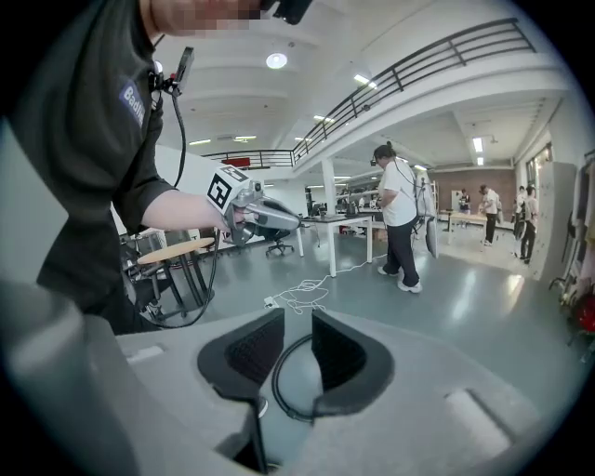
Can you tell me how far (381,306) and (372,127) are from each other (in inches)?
128.86

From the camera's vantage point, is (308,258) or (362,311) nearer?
(362,311)

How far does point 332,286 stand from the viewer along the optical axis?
1644 millimetres

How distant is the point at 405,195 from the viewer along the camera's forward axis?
3.912 feet

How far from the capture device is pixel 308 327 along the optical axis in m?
1.076

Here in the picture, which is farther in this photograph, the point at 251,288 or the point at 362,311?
the point at 251,288

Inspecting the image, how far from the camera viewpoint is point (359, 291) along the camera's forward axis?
147.1cm

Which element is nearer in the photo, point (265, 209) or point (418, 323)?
point (265, 209)

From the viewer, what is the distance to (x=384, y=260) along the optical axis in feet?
6.942

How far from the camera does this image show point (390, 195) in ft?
4.079

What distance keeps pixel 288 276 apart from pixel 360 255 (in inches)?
56.05

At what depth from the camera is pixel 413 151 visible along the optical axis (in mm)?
3487

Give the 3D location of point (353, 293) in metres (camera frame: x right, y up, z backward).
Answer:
(0.601, -0.617, -1.455)

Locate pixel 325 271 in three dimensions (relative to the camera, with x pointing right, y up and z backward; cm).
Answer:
(39.2, -49.8, -208.6)

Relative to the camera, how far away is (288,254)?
316.2 centimetres

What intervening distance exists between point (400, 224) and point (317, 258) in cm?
164.0

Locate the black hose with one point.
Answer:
(275, 390)

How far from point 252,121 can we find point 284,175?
3284 mm
